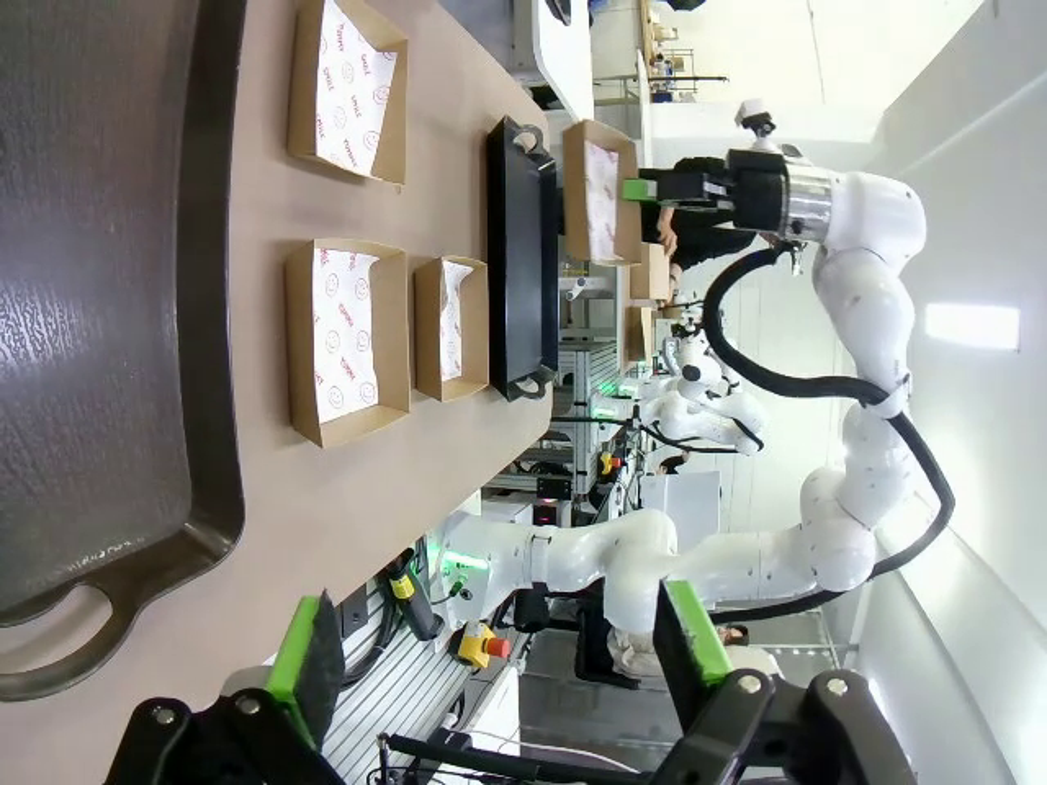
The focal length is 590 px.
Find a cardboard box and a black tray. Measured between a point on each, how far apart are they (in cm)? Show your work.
Cardboard box: pixel (377, 28), depth ≈ 43.4 cm
Black tray: pixel (535, 306), depth ≈ 95.8 cm
Offset in the image plane ≈ 22.7 cm
Depth offset = 95.8 − 43.4 = 52.4 cm
Distance = √(offset in the image plane² + depth offset²) = √(22.7² + 52.4²) = 57.1 cm
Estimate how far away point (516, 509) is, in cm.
254.4
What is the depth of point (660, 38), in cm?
367.0
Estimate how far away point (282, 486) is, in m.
0.394
